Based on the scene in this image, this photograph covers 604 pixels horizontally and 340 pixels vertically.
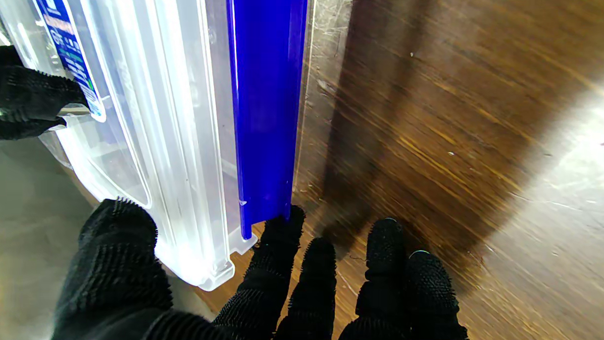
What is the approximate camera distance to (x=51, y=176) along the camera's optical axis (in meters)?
0.460

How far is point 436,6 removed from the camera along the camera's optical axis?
8.2cm

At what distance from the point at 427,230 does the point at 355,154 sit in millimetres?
45

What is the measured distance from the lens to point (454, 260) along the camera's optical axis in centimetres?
11.4

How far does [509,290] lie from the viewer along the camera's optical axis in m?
0.105

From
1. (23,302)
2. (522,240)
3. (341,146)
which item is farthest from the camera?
(23,302)

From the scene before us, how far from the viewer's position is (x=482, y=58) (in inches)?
3.18

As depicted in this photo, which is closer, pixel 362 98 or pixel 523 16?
pixel 523 16

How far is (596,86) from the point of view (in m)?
0.069

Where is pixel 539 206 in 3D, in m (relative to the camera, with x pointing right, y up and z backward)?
(0.078, -0.012, -0.087)

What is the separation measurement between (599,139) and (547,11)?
3.7 centimetres

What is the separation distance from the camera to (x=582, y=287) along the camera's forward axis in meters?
0.089

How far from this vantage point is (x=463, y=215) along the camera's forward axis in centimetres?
10.4

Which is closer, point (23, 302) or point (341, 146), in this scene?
point (341, 146)

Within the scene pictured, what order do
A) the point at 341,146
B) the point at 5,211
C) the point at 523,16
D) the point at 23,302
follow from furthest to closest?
the point at 5,211 → the point at 23,302 → the point at 341,146 → the point at 523,16

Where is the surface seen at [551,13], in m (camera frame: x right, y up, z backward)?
(0.063, 0.040, -0.069)

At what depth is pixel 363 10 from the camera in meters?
0.095

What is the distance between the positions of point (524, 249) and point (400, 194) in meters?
0.046

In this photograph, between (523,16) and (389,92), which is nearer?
(523,16)

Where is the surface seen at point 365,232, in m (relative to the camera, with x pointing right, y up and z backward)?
(0.032, -0.032, -0.137)

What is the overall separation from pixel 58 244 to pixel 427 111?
52.2cm

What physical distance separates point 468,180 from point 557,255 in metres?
0.037

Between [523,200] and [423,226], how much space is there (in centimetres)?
3.7
